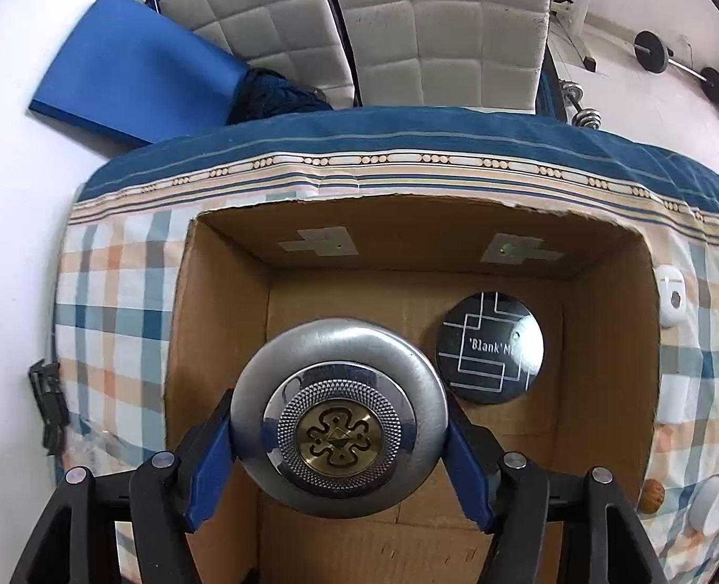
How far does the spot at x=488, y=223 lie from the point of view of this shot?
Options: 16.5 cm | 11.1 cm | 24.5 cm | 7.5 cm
16.5 cm
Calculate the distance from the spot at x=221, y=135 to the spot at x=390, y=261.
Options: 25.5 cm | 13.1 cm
25.5 cm
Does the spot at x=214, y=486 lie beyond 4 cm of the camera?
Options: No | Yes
Yes
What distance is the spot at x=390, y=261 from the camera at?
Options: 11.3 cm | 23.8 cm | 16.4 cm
23.8 cm
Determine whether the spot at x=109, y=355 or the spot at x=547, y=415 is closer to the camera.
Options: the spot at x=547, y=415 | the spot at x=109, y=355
the spot at x=547, y=415
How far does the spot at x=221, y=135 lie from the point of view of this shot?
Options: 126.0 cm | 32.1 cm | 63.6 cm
32.1 cm
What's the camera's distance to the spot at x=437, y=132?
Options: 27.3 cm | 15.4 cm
27.3 cm
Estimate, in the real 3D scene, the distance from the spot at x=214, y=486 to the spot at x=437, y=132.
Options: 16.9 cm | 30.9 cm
30.9 cm
